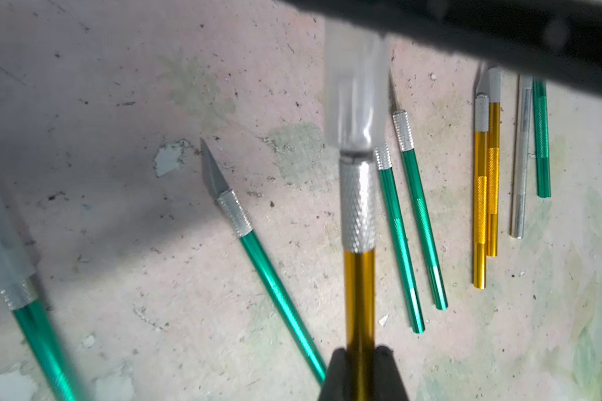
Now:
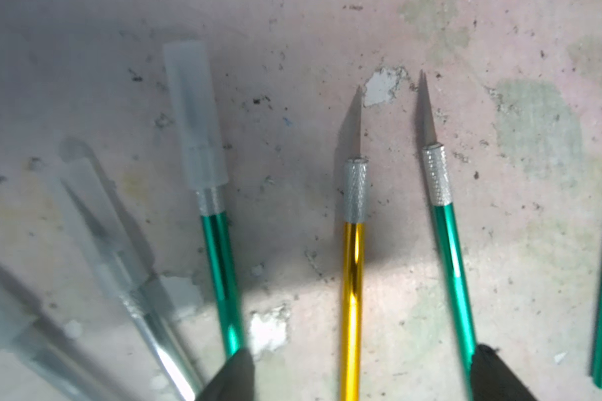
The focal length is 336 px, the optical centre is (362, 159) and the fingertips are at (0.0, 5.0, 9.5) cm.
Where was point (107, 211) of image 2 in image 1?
out of view
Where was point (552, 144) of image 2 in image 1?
[326, 165]
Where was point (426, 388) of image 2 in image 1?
[280, 386]
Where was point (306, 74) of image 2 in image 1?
[95, 165]
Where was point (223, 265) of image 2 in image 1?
[50, 347]
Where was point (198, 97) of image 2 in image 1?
out of view
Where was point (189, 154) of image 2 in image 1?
out of view
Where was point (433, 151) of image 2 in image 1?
[225, 197]
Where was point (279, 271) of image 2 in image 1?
[111, 334]
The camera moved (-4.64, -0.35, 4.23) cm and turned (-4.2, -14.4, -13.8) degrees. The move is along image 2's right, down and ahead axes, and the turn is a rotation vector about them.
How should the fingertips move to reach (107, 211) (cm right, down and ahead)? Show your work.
Same point in image 1: out of view, so can't triangulate
Estimated depth: about 10.4 cm
Right of the camera = (x - centre x) * depth / focal length = (107 - 362) * 10.4 / 336 = -7.9 cm
Down from the camera = (y - centre y) * depth / focal length = (211 - 159) * 10.4 / 336 = 1.6 cm
From the fingertips = (right, down, depth) - fingertips = (-7.9, 1.6, 10.4) - (0.0, 5.0, 9.5) = (-7.9, -3.4, 0.9) cm
Between the fingers? no
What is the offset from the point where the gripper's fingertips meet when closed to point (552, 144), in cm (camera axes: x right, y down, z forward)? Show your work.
Same point in image 1: (326, 165)
Lens distortion: small
Without the rotation = (326, 165) rotated by (4.2, 14.4, 13.8) degrees = (413, 142)
Shift in x = 413 - 552 = -139 px
Pixels from centre = 413 - 362 = 51 px
Depth = (focal length * move right - pixels from centre * move ahead) / shift = (336 * (-4.64) - 51 * 4.23) / (-139) = (-1559.04 - 215.73) / (-139) = -1774.77 / (-139) = 12.8 cm
Right of the camera = (x - centre x) * depth / focal length = (552 - 362) * 12.8 / 336 = 7.2 cm
Down from the camera = (y - centre y) * depth / focal length = (144 - 159) * 12.8 / 336 = -0.6 cm
From the fingertips = (right, down, depth) - fingertips = (7.2, -0.6, 12.8) - (0.0, 5.0, 9.5) = (7.2, -5.6, 3.3) cm
Between the fingers? no
